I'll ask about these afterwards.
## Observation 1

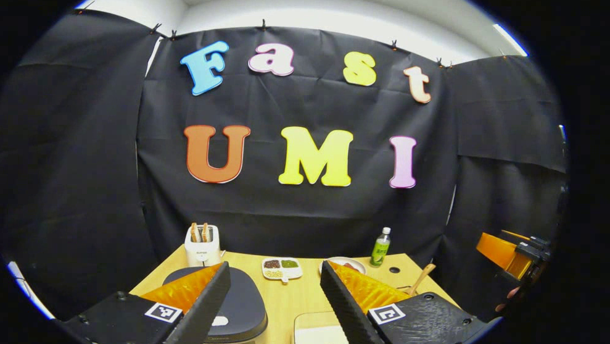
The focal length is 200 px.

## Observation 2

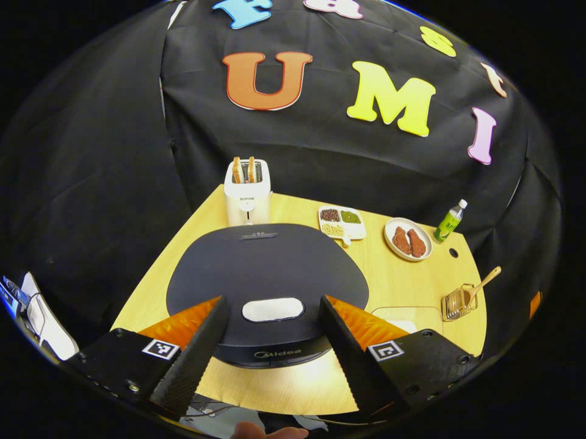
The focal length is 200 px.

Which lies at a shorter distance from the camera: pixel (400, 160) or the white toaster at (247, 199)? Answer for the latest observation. white toaster at (247, 199)
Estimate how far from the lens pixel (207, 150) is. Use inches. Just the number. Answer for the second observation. 27.7
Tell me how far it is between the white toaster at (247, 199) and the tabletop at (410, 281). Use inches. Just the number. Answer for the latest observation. 19.1
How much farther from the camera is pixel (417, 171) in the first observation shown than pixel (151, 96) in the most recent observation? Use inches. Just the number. 17.4
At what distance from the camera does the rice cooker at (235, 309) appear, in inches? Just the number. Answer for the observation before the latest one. 9.5
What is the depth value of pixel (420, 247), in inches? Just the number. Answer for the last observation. 20.1
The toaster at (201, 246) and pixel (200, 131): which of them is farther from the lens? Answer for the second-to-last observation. pixel (200, 131)
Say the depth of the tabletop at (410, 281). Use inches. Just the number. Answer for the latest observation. 17.0
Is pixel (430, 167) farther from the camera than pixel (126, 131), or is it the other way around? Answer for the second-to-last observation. pixel (430, 167)
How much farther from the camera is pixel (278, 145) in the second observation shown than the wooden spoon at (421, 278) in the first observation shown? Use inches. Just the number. 9.8
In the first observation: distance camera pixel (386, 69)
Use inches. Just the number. 34.6
